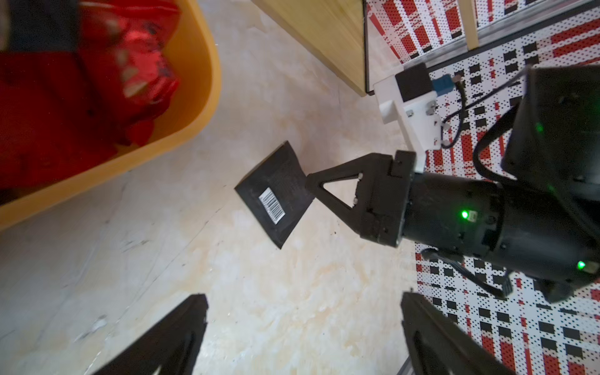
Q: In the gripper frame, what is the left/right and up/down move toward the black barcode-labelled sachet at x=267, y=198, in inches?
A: It's 1.4 in to the left and 0.9 in down in the gripper's frame.
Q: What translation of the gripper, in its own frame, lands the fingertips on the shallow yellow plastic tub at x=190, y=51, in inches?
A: The fingertips will meet the shallow yellow plastic tub at x=190, y=51 after a gripper-frame move of 2.6 in to the left, 3.9 in up and 3.1 in forward.
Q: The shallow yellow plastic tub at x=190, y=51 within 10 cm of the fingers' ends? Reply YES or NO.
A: NO
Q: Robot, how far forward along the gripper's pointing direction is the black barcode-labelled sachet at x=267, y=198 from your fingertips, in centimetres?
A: About 13.0 cm.
